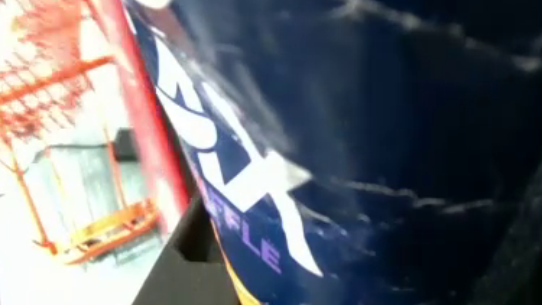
What's the distance between point (129, 217) and point (48, 158)?
1: 0.35 metres
2: 1.00 metres
3: 0.70 metres
4: 0.50 metres
1
Can you tell if point (90, 158) is more than 0.65 metres away from the camera?
1: No
2: Yes
2
I want to know how far point (48, 158) is from the camera.
1: 1.43 metres
2: 5.57 metres
3: 2.25 metres
4: 3.54 metres
1
How far from the camera would you say point (129, 217) is?
1: 0.29 metres
2: 2.62 metres
3: 0.61 metres
4: 1.26 metres
4
